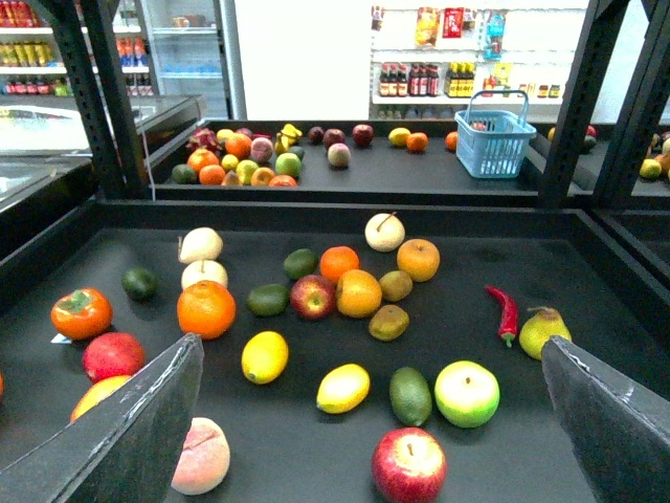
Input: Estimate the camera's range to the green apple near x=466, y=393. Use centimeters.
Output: It's roughly 54 centimeters from the lens.
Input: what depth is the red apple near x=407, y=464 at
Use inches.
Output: The red apple near x=407, y=464 sits about 18 inches away.
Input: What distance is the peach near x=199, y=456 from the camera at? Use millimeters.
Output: Roughly 456 millimeters from the viewpoint.
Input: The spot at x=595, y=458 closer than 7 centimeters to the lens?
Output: no
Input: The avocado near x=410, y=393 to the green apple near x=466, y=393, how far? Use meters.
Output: They're about 0.07 meters apart.
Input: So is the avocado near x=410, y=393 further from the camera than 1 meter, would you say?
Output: no
